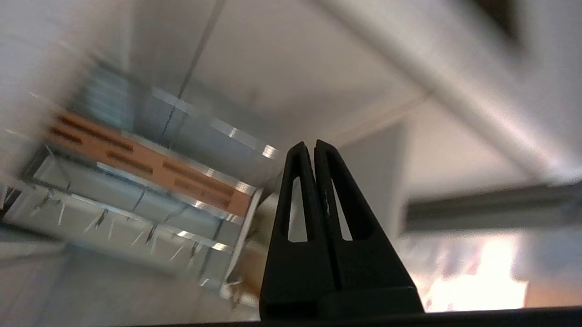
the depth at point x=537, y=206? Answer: Point x=537, y=206 appears at a camera distance of 22.7 inches.
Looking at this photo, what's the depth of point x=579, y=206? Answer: Point x=579, y=206 appears at a camera distance of 20.4 inches.
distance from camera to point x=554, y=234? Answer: From where the picture was taken, point x=554, y=234 is about 22.0 inches away.
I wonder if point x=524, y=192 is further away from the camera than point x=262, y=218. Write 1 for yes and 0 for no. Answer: 1
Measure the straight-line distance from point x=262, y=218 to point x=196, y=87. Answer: In the real scene, point x=262, y=218 and point x=196, y=87 are separated by 12.6 inches, point to point.
